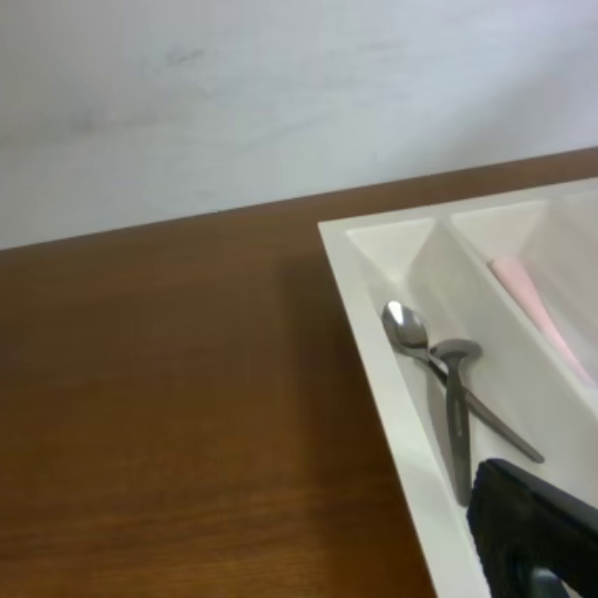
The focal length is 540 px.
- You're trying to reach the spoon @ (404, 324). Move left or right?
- right
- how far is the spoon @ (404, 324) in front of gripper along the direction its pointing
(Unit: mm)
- ~264 mm
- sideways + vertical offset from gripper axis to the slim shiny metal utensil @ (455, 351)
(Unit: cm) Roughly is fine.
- right: 15 cm and down: 11 cm
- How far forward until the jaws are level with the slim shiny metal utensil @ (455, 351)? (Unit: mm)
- ~228 mm
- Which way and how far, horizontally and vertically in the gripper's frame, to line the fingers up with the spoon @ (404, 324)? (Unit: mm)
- right: 131 mm and down: 111 mm
